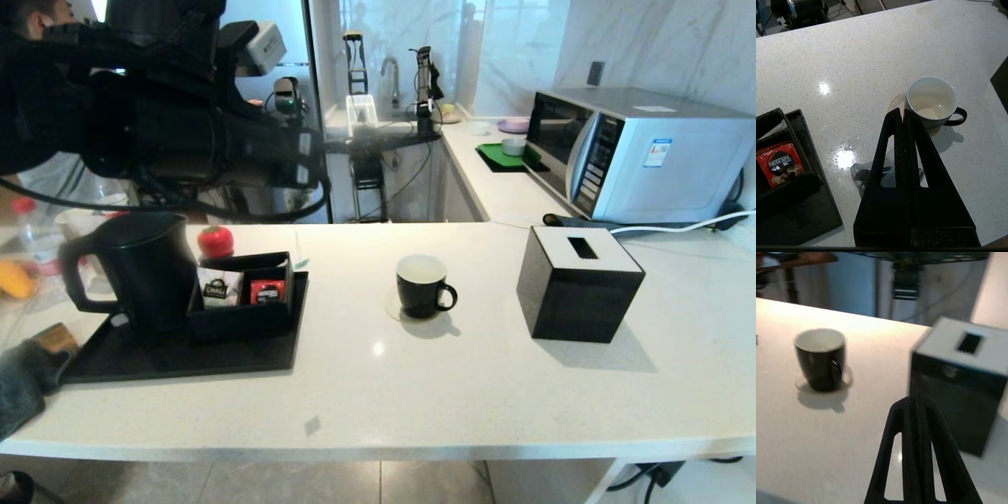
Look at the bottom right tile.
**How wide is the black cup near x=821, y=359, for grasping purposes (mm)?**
84 mm

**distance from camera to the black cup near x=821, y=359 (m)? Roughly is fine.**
0.51 m

